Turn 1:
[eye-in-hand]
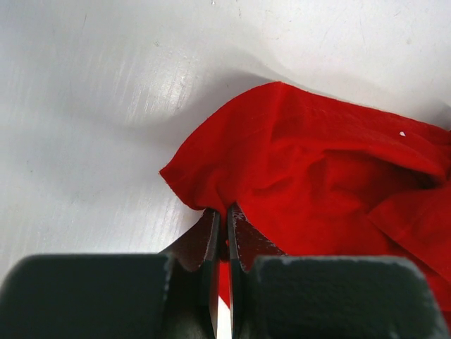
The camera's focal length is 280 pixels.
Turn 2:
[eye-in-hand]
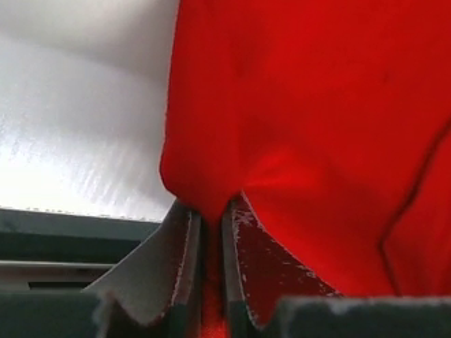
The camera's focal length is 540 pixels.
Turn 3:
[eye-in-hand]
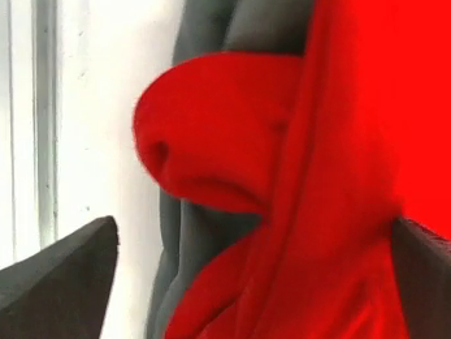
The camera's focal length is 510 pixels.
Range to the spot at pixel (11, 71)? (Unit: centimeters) 19.9 cm.
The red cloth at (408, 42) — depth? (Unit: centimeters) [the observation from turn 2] 19.3 cm.
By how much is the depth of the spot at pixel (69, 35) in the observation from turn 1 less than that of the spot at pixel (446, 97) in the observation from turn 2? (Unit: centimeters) 8.6 cm.
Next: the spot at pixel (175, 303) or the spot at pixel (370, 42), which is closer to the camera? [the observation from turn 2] The spot at pixel (175, 303).
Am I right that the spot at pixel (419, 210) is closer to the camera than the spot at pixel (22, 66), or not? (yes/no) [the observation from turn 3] Yes.
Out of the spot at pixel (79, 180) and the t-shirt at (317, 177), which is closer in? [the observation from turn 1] The spot at pixel (79, 180).
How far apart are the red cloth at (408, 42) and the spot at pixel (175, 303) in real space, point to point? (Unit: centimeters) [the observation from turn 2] 15.7 cm.
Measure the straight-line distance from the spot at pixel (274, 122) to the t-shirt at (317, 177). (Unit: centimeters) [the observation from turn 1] 4.9 cm.
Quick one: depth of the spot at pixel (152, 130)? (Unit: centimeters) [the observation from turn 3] 12.9 cm.
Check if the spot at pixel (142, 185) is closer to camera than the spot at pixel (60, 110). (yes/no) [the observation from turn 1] No.
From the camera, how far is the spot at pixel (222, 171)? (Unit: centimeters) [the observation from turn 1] 14.8 cm.
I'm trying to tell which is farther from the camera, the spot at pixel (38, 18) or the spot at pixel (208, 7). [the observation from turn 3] The spot at pixel (38, 18).
